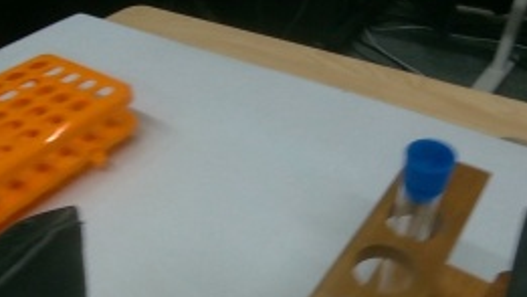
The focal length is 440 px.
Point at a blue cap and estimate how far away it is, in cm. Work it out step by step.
Position in the image: (431, 156)
Opposite edges: (430, 140), (430, 201)
Apparent size = 201 - 140 = 61 px
Real size ≈ 2.1 cm
Distance = focal length * real size / apparent size = 440 * 2.1 / 61 = 15.1 cm
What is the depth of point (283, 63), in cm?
49.3
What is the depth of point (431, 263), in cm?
16.3
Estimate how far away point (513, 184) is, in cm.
30.8
